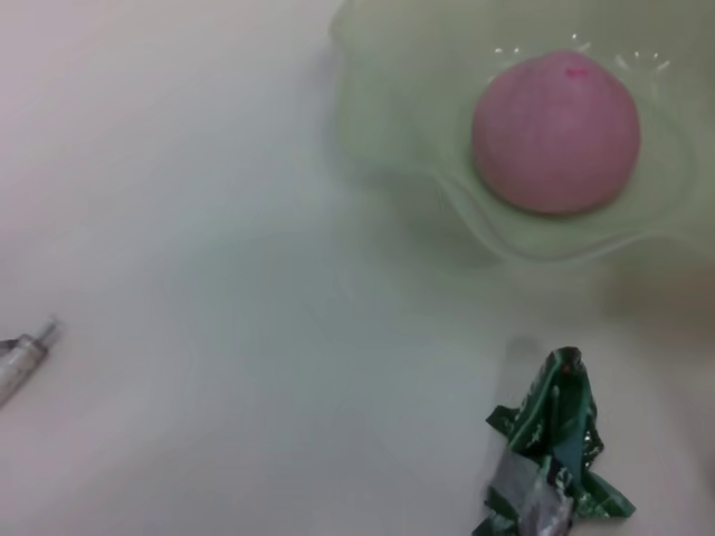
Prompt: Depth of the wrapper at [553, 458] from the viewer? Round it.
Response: 20 centimeters

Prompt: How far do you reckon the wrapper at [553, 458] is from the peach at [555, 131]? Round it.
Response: 12 centimeters

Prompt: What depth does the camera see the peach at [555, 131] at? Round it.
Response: 25 centimeters

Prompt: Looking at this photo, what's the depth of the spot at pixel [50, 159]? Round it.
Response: 31 centimeters

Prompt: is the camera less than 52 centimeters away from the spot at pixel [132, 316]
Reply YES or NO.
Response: YES

